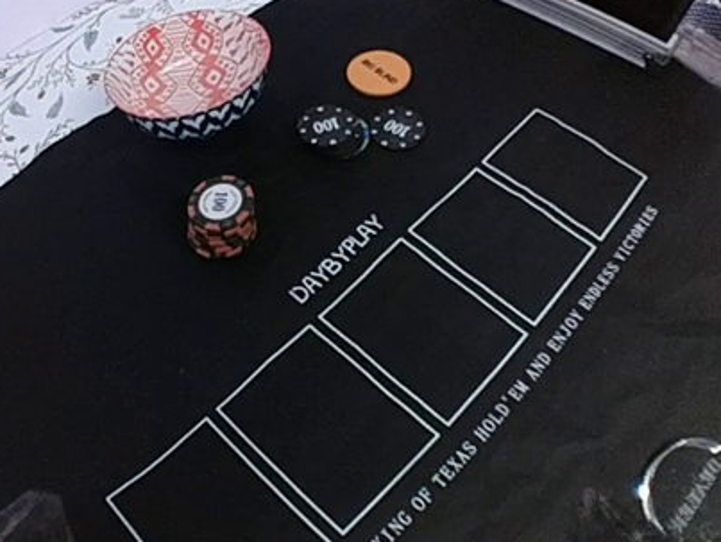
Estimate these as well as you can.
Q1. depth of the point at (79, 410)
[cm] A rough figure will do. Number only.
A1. 31

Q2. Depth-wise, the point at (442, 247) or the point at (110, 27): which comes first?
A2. point at (442, 247)

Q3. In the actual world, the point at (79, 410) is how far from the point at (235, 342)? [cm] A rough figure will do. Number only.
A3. 10

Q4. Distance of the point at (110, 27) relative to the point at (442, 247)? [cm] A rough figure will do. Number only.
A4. 37

